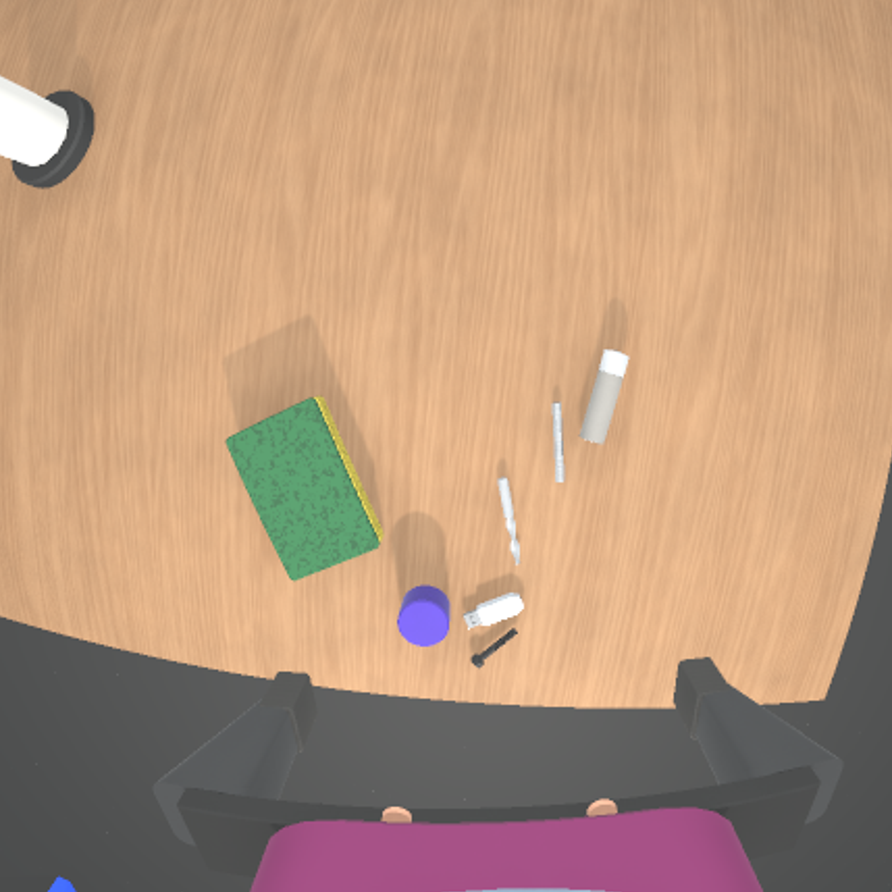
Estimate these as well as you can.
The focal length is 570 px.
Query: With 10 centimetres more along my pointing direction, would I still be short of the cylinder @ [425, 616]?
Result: Yes.
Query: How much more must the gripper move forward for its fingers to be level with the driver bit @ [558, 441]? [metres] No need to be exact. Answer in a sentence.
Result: Measured along the approach axis, the fingertips are short of the driver bit @ [558, 441] by 0.28 metres.
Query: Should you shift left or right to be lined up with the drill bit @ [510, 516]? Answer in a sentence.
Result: To grasp the drill bit @ [510, 516], the jaws have to slide right.
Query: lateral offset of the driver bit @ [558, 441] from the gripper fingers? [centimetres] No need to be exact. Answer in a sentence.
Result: The off-center distance of the driver bit @ [558, 441] from the gripper centerline is 5 centimetres right.
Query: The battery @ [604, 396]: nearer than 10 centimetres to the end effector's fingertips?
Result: No.
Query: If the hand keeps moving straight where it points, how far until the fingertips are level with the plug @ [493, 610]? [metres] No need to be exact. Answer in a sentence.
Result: Moving straight along its axis, the tool tip reaches the level of the plug @ [493, 610] after 0.27 metres.
